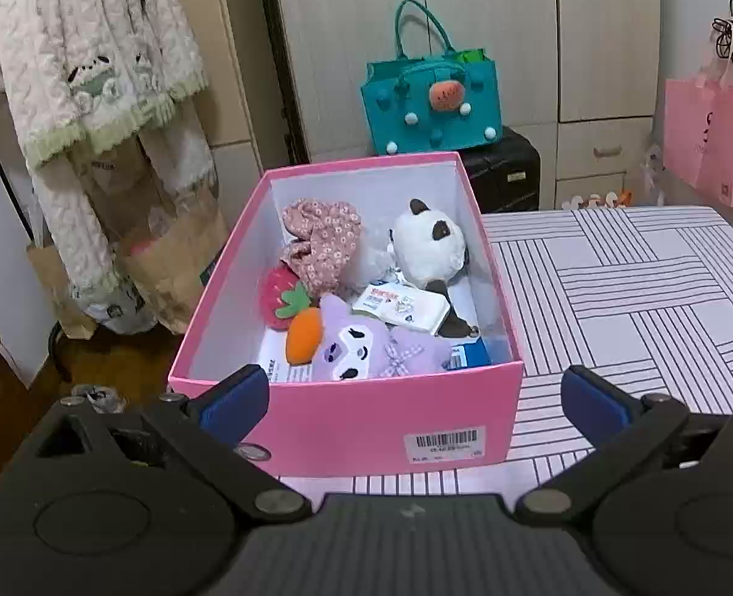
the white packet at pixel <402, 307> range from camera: 15.2 inches.
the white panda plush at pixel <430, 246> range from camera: 15.8 inches.
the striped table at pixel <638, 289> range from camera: 15.4 inches.
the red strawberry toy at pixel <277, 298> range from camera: 16.0 inches.
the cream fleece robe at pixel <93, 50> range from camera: 26.6 inches.
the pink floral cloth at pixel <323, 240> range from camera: 15.5 inches.
